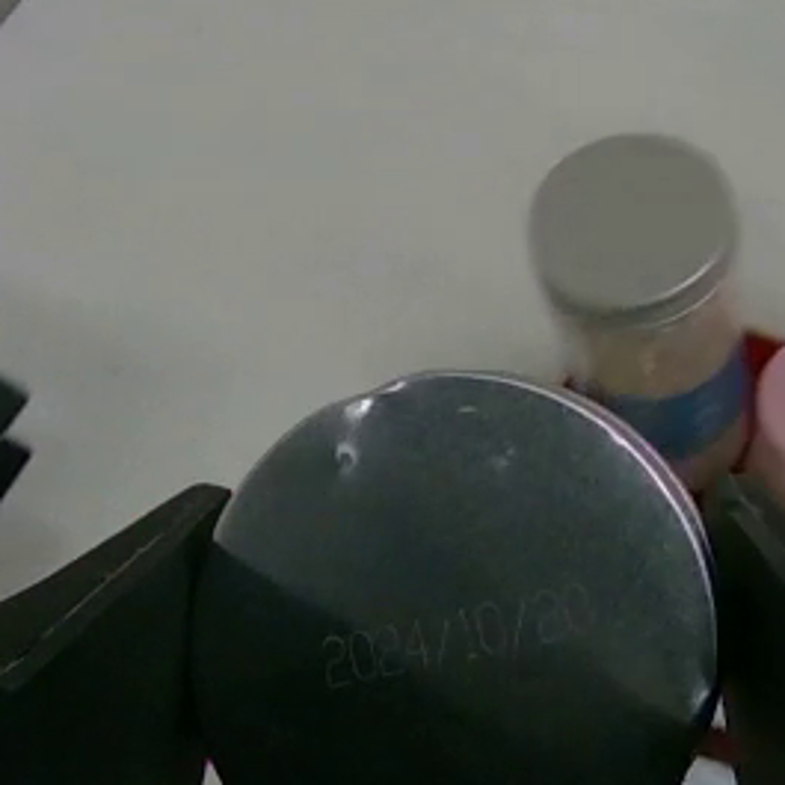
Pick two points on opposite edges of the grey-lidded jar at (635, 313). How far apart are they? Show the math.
True span ≈ 5.1 cm
Edge pixels: (557, 319), (731, 307)
Span in pixels = √((731 − 557)² + (319 − 307)²) = 174 px
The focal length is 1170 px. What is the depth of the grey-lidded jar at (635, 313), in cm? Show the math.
Distance from the camera = focal length × true span / span in pixels = 1170 × 5.1 / 174 = 34.3 cm
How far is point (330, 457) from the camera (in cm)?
12.8
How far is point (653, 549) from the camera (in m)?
0.122
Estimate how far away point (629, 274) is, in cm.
31.7
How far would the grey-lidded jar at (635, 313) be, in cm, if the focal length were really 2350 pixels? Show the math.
Distance from the camera = focal length × true span / span in pixels = 2350 × 5.1 / 174 = 68.9 cm
